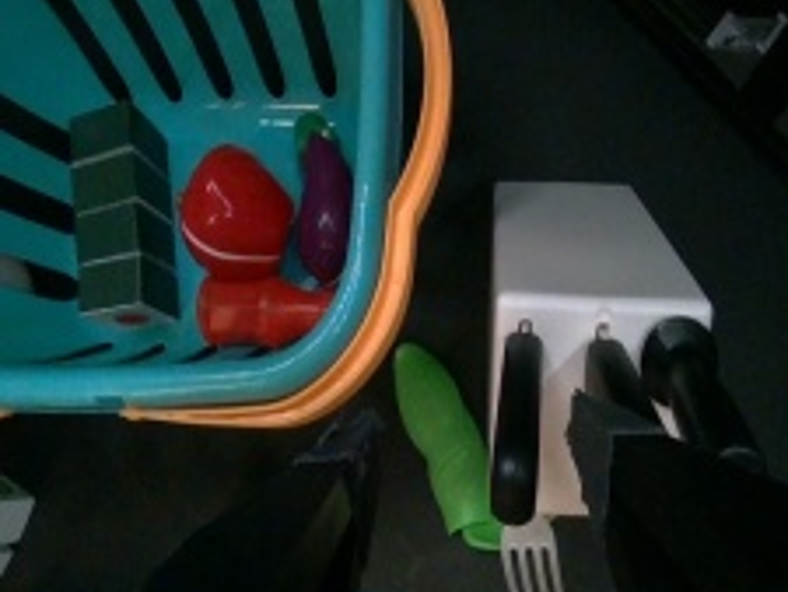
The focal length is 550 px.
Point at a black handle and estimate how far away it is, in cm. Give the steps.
Location: (516, 443)
Edges: (496, 423), (538, 424)
Size in the image = √((538 − 496)² + (424 − 423)²) = 42 px
True size ≈ 1.1 cm
Distance = focal length × true size / size in the image = 550 × 1.1 / 42 = 14.4 cm
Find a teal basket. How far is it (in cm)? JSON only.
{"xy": [232, 29], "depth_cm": 28.8}
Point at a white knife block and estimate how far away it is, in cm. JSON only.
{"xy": [576, 264], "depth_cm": 19.3}
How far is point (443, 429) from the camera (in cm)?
28.8
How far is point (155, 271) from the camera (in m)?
0.298
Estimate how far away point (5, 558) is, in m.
0.314
